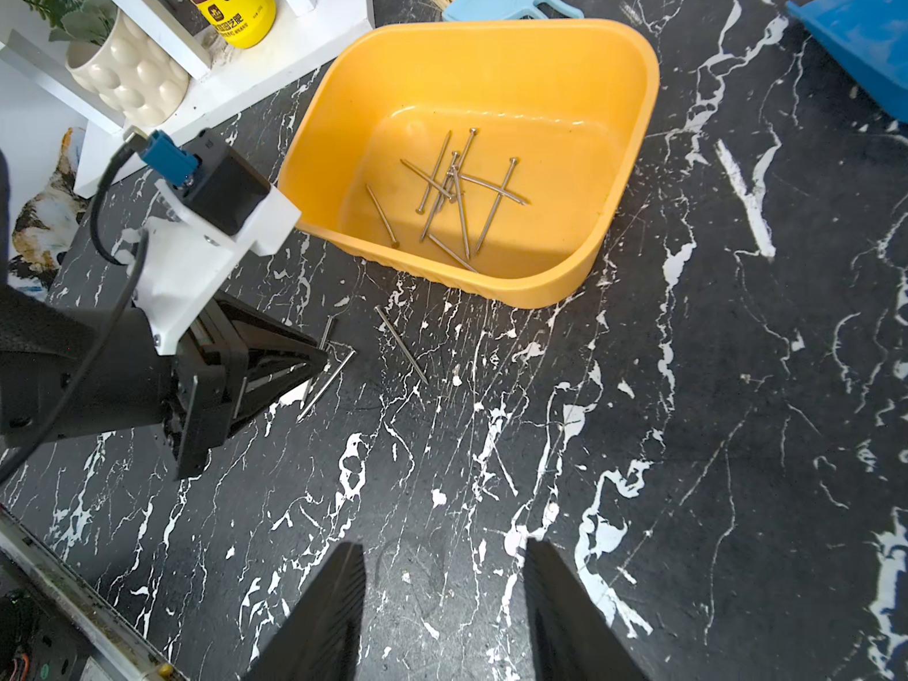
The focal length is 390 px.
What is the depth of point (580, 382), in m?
0.244
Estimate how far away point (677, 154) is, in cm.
25.8
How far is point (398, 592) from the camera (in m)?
0.253
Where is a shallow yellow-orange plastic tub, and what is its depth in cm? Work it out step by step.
Pixel: (551, 84)
Edge pixels: (421, 276), (506, 21)
Size in the image = sqrt((506 - 421)^2 + (276 - 21)^2) = 269 px
Physical size ≈ 17.0 cm
Distance = focal length * physical size / size in the image = 390 * 17.0 / 269 = 24.6 cm
